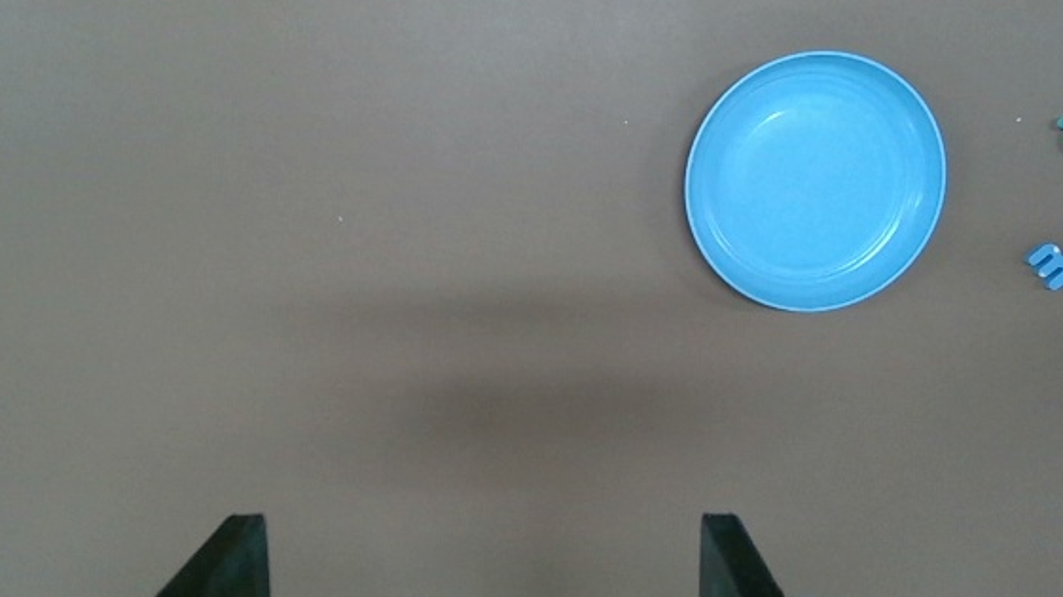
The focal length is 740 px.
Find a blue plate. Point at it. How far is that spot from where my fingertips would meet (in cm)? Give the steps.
Where the fingertips would meet: pixel (486, 530), depth ≈ 16.4 cm
Blue plate: pixel (815, 167), depth ≈ 56.9 cm
Forward = object depth - fingertip depth = 56.9 - 16.4 = 40.5 cm
Right of the fingertips ≈ 23.0 cm
Down from the fingertips ≈ -12.8 cm
Total distance = √(forward² + right² + down²) = √(40.5² + 23.0² + (-12.8)²) = 48.3 cm
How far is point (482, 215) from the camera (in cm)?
58.4
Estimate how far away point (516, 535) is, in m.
0.631
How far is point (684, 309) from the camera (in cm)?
59.4
